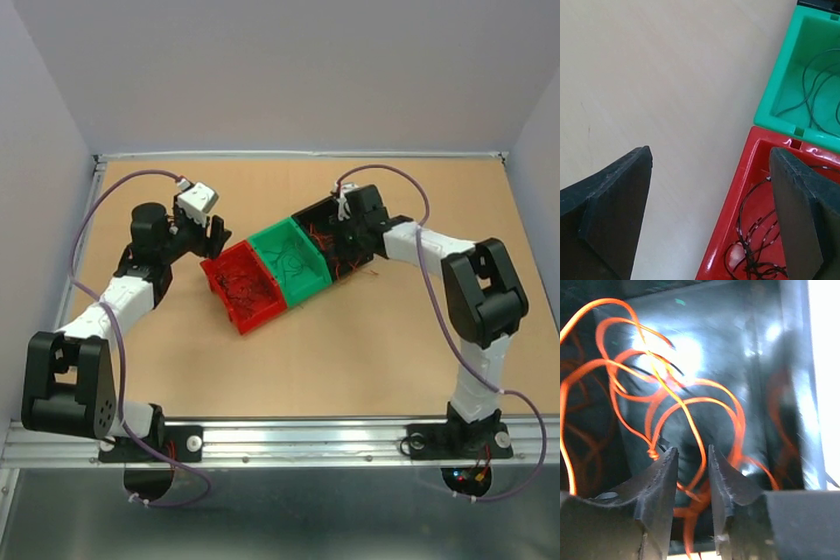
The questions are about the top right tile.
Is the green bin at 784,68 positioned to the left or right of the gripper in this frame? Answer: right
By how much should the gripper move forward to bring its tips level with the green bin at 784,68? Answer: 11.3 cm
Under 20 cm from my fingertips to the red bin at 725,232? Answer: yes
